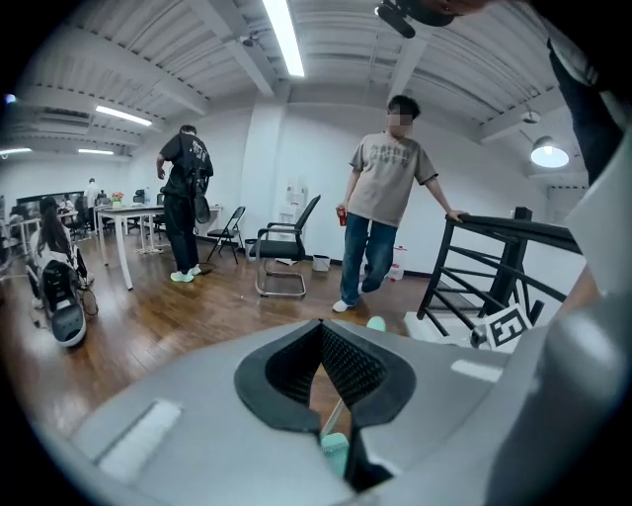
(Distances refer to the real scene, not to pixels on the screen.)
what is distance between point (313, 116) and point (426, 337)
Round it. It comes to 3.0 metres.
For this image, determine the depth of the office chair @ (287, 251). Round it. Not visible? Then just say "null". 1.3 metres from the camera.
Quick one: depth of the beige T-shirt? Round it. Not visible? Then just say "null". About 0.9 metres from the camera.
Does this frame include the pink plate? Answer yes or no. No.
